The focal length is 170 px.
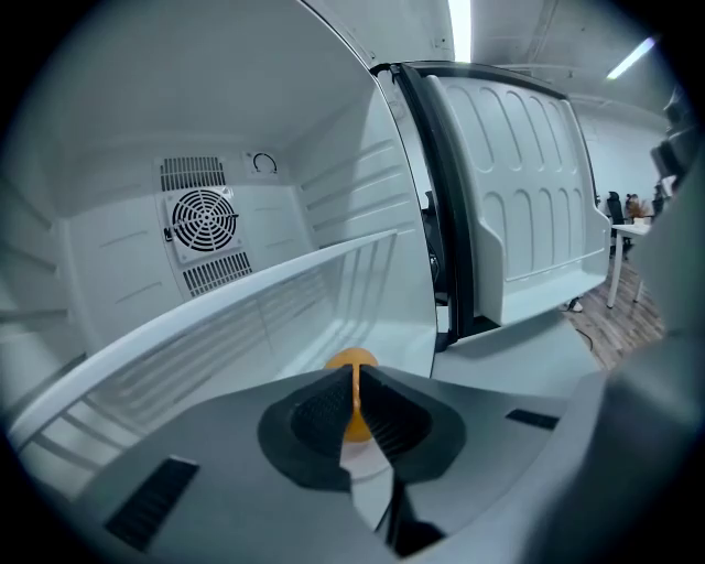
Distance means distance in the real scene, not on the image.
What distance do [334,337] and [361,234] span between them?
0.197 meters

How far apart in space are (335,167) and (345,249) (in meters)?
0.204

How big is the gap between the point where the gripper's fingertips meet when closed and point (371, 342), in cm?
17.2

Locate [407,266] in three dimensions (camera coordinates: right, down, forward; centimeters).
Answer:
(8.3, -2.4, 24.9)

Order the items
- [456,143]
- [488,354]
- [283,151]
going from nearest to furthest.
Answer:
1. [456,143]
2. [488,354]
3. [283,151]

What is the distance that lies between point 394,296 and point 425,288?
0.054 m

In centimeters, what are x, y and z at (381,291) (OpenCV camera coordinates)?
(4.9, 1.8, 28.5)

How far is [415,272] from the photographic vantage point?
0.810 feet

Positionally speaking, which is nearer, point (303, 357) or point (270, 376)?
point (270, 376)

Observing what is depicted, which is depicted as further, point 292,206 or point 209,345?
point 292,206

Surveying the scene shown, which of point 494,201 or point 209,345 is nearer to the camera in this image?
point 209,345

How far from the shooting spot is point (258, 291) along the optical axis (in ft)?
0.199

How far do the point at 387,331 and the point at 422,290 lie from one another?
0.097 meters

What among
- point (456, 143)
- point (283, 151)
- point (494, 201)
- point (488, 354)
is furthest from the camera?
point (283, 151)

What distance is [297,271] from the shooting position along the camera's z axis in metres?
0.079

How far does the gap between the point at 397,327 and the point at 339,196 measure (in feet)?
0.813

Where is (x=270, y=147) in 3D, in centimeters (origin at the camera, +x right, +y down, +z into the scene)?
(-14.9, -24.1, 23.1)

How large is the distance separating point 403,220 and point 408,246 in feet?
0.124

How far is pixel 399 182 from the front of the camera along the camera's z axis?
0.681 feet

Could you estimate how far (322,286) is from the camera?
1.104 ft

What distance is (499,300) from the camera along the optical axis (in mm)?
174

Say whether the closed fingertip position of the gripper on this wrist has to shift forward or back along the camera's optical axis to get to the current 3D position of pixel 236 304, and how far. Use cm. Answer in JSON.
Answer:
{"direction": "back", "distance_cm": 5.6}

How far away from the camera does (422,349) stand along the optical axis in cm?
22.5

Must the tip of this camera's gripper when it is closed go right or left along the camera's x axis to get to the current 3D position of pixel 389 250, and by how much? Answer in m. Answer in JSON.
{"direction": "right", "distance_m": 0.048}

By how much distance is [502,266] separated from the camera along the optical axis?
0.516ft

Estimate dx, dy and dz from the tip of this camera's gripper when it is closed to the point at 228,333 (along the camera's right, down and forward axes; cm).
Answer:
(-17.2, 1.5, 7.3)

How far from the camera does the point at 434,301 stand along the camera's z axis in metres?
0.253
